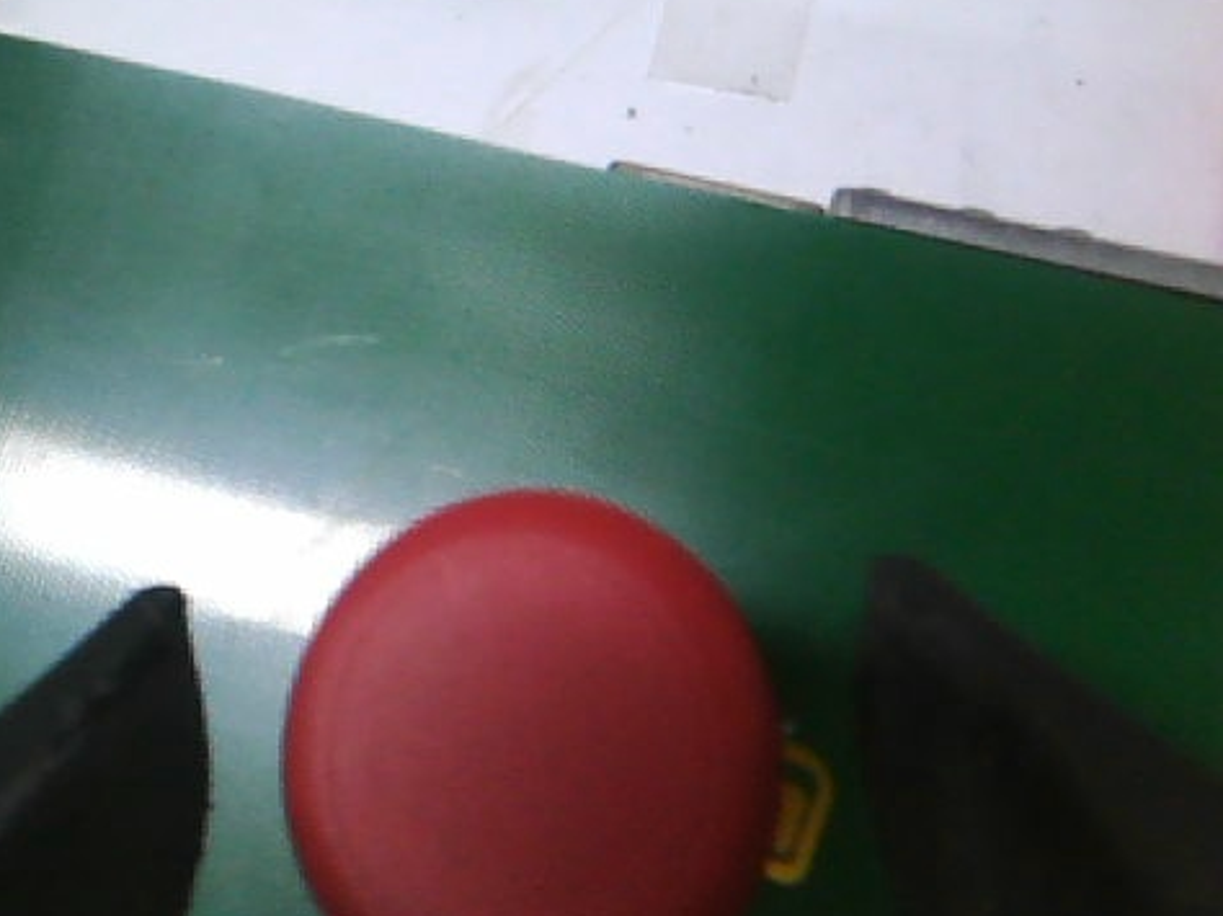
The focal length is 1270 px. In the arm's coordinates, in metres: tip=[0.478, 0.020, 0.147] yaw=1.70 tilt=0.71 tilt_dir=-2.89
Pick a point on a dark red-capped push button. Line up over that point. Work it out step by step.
Dark red-capped push button: at (532, 741)
Where the gripper would land: (548, 672)
Gap right in the image ≈ 0.000 m
Gap up in the image ≈ -0.006 m
Image right, in the arm's axes = (cos(yaw), sin(yaw)) = (cos(1.70), sin(1.70)) = (-0.129, 0.992)
Image up, in the arm's axes = (-sin(yaw), cos(yaw)) = (-0.992, -0.129)
Move = gap right × image right + gap up × image up = 0.000 × (-0.129, 0.992) + (-0.006) × (-0.992, -0.129) = (0.006, 0.001) m
Target = tip + move = (0.478, 0.020) + (0.006, 0.001) = (0.484, 0.021) m
Distance to move = √(0.006² + 0.001²) = 0.006 m
Lined up already (within 0.02 m)? 0.006 < 0.02, so yes
